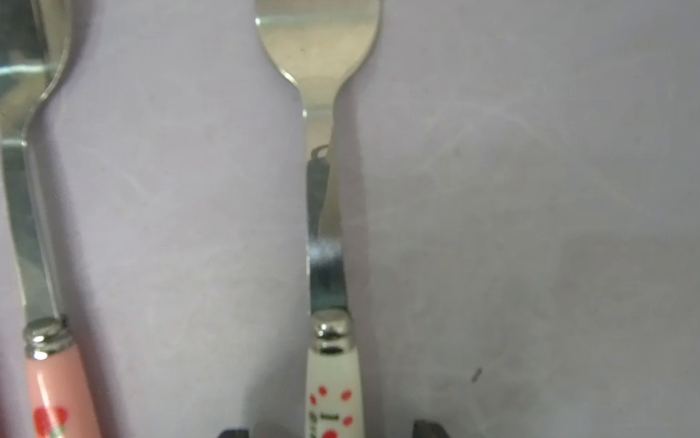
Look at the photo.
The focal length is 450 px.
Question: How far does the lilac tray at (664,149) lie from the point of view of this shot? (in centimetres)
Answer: 8.9 cm.

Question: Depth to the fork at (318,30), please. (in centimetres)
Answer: 8.7 cm.

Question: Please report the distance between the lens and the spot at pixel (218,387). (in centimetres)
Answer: 10.2 cm.

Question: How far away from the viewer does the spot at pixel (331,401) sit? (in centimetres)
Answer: 9.1 cm.

